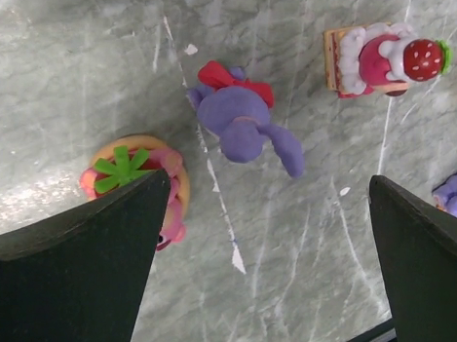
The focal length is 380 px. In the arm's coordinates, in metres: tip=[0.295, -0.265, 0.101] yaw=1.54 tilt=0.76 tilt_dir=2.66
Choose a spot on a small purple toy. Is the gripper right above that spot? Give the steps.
Small purple toy: pixel (230, 103)
Spot straight below the gripper: (249, 165)
Gap right in the image: about -0.004 m
Gap up in the image: about 0.025 m
Image right, in the arm's axes = (cos(yaw), sin(yaw)) = (cos(1.54), sin(1.54)) = (0.031, 1.000)
Image up, in the arm's axes = (-sin(yaw), cos(yaw)) = (-1.000, 0.031)
Move = gap right * image right + gap up * image up = -0.004 * (0.031, 1.000) + 0.025 * (-1.000, 0.031) = (-0.025, -0.003) m
Target = tip + move = (0.295, -0.265) + (-0.025, -0.003) = (0.270, -0.268) m
Length of the move = sqrt((-0.025)^2 + (-0.003)^2) = 0.025 m
Lined up (within 0.02 m)? 0.025 >= 0.02, so no
